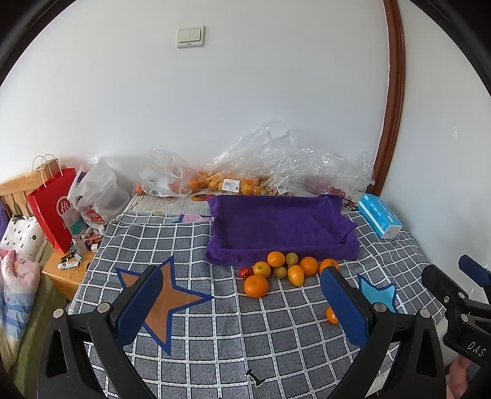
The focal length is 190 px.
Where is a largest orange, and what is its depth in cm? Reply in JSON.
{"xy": [256, 286], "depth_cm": 29.7}
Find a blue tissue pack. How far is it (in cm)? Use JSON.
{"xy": [380, 218], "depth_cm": 44.1}
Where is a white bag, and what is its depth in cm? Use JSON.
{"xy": [96, 194], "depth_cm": 47.7}
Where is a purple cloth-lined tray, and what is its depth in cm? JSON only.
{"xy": [251, 226], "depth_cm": 46.8}
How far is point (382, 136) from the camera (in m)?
0.591
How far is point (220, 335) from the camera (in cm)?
23.8
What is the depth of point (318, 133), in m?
0.600
